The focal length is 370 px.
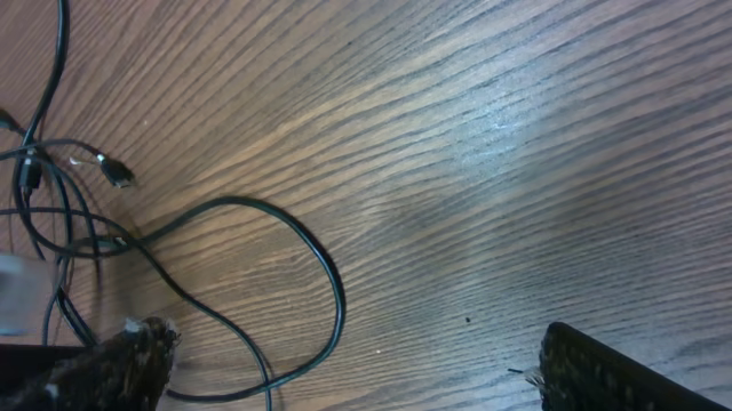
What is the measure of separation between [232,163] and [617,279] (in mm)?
215

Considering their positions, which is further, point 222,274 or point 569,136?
point 222,274

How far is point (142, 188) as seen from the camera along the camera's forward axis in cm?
27.3

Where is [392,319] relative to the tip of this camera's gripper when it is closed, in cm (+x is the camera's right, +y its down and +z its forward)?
(1.7, 3.0, 11.3)

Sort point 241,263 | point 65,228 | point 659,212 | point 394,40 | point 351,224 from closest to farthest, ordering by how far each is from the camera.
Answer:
point 659,212, point 394,40, point 351,224, point 241,263, point 65,228

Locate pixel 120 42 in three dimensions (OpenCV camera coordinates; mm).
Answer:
(-170, -113, 258)

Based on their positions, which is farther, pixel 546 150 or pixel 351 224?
pixel 351 224

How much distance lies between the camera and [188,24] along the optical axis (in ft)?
0.759

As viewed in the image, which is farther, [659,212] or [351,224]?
[351,224]

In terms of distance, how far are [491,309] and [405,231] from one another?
58 mm

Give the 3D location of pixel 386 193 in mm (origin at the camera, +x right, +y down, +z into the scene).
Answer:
(12, -6, 197)

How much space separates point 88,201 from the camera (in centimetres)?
30.3

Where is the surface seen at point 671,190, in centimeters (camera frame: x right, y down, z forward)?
(12.4, -0.6, 14.7)

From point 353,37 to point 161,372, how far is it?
6.59 inches

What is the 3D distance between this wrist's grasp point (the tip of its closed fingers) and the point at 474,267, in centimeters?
10.6

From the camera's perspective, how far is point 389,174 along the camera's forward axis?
194 millimetres

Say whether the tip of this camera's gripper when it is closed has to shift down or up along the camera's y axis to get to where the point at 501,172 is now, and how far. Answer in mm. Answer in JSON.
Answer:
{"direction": "up", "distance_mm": 49}

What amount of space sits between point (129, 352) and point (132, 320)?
280mm

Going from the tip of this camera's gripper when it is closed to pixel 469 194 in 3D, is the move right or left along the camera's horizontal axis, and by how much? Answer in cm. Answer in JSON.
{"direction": "right", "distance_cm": 5.2}

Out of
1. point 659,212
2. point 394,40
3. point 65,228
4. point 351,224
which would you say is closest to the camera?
point 659,212

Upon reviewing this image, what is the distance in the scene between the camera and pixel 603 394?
0.073 meters

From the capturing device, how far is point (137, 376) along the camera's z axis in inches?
3.06

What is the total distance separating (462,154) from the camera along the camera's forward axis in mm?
177

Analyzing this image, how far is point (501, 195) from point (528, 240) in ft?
0.079

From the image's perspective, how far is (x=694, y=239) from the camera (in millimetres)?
147

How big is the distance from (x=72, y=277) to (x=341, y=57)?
32.0 centimetres

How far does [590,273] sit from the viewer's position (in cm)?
16.3
